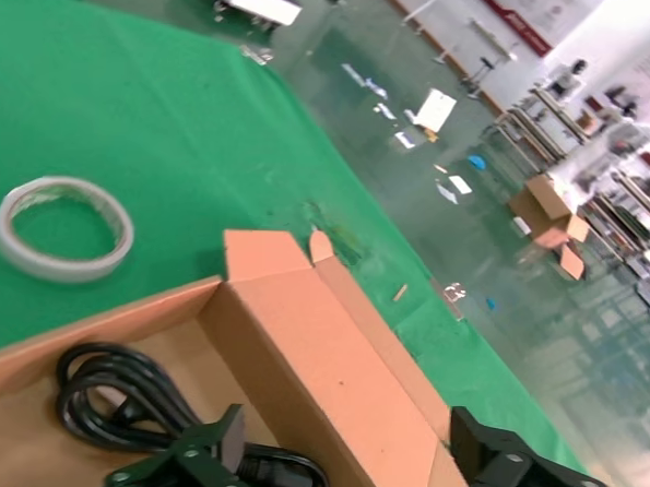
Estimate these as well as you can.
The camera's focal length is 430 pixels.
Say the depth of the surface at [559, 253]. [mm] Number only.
3894

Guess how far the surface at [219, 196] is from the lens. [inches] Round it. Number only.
18

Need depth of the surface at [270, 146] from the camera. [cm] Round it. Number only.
59

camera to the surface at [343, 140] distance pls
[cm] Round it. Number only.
269

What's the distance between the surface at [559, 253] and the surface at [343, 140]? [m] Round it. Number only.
2.48

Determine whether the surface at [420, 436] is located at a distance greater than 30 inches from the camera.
No.

